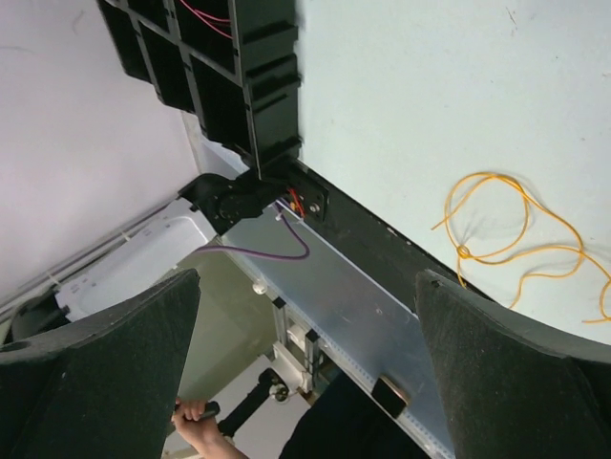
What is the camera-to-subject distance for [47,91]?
1.867 feet

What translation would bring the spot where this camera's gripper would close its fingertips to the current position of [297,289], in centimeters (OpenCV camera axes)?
(-2.7, 11.3, 69.6)

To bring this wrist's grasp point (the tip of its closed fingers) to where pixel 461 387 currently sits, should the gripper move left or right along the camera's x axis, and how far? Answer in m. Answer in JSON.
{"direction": "right", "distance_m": 0.044}

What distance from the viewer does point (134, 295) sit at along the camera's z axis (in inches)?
18.26

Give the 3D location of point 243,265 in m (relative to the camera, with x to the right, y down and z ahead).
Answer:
(-0.188, 0.096, 1.068)

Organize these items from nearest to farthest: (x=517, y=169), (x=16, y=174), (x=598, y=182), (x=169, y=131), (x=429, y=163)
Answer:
(x=598, y=182)
(x=517, y=169)
(x=429, y=163)
(x=16, y=174)
(x=169, y=131)

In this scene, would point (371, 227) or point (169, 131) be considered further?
point (169, 131)

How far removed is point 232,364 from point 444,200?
7.509 feet

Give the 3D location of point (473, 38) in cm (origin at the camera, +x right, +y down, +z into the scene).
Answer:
(11.7, -13.8, 26.4)

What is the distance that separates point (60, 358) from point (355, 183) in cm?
41.8

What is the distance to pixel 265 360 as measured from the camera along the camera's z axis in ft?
7.786

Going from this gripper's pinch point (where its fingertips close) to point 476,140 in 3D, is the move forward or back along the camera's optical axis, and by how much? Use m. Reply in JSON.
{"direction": "forward", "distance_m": 0.157}

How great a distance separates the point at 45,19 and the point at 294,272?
57.9 centimetres

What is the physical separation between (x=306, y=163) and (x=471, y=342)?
441 millimetres

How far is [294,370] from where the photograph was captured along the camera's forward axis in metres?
1.129

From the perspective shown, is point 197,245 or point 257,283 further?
point 257,283

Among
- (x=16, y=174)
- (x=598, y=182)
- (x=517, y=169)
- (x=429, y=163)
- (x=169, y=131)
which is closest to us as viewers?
(x=598, y=182)

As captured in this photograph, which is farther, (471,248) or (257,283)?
(257,283)

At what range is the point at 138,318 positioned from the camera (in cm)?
9.7

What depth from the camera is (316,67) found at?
397 millimetres

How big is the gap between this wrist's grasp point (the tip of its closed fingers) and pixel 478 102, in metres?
0.224

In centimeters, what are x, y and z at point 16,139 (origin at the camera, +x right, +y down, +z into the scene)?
(-45.8, -14.5, 57.7)

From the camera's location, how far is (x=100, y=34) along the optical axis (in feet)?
1.887

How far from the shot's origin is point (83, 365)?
74 mm

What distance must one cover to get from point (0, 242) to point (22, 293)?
0.424ft

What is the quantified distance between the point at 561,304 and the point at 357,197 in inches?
9.69

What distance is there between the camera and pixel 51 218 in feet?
2.279
